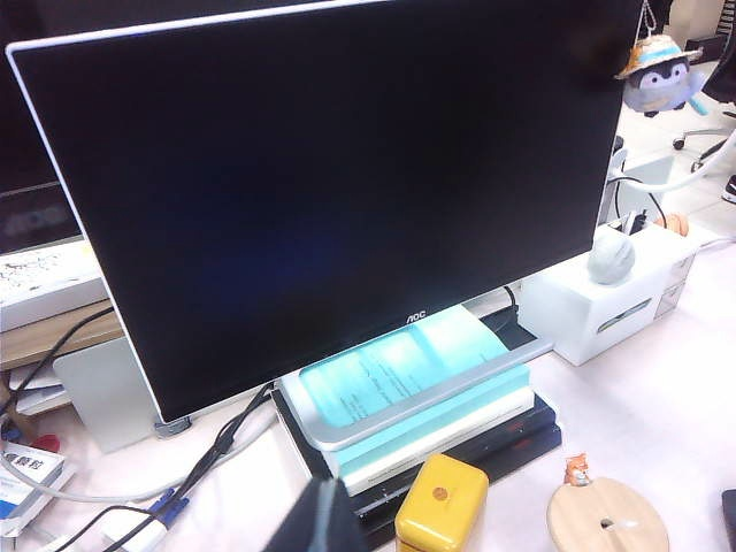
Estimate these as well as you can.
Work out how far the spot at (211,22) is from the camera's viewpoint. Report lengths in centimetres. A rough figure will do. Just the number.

34

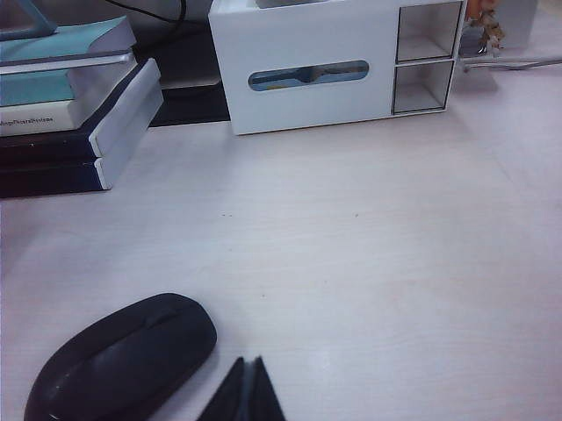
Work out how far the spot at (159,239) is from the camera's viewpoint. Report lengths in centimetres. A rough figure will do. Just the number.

31

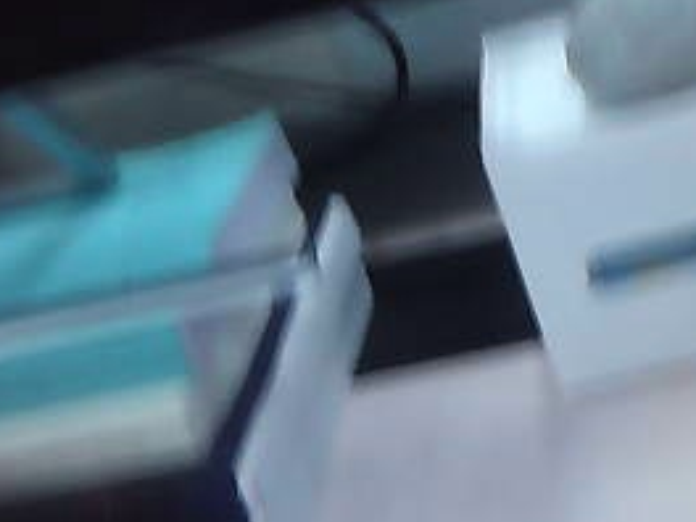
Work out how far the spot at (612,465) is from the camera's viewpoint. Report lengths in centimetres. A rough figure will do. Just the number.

47

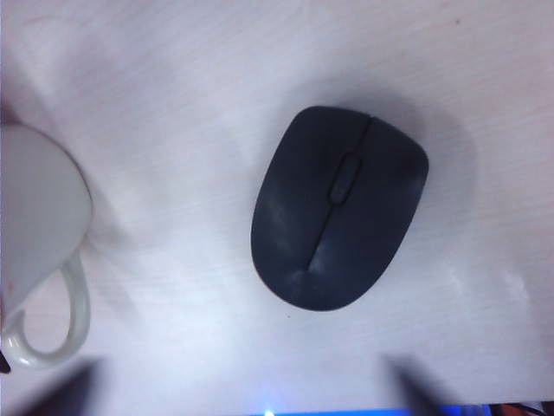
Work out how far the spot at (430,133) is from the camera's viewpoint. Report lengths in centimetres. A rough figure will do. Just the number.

16

